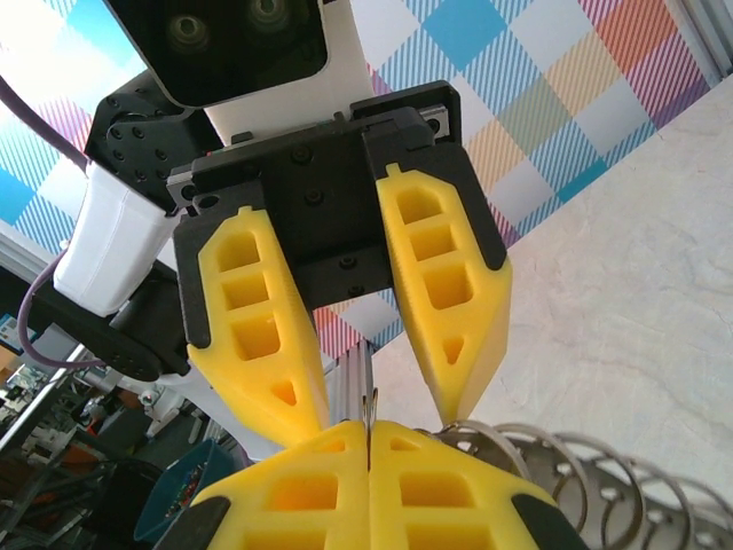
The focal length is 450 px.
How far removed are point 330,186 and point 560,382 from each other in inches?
17.51

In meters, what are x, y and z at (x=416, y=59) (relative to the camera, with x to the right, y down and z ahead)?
(0.080, -0.316, 0.650)

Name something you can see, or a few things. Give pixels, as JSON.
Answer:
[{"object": "keyring", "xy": [573, 464]}]

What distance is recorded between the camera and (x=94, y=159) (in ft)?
0.847

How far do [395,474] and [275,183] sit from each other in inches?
3.92

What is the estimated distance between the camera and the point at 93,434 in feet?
11.442

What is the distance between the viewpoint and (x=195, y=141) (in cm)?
22.9

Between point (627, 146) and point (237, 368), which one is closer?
point (237, 368)

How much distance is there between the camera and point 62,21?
61.8 centimetres

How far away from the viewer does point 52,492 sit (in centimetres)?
296.4

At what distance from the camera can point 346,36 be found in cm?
12.2

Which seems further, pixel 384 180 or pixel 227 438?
pixel 227 438

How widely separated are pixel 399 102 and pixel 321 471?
0.406 feet

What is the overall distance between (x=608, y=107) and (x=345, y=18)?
28.33 inches

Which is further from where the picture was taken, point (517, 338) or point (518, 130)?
point (518, 130)

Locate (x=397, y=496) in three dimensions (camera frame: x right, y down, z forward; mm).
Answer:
(5, 31, 64)

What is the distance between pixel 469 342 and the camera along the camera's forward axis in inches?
4.02

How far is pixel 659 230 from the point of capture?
530 mm
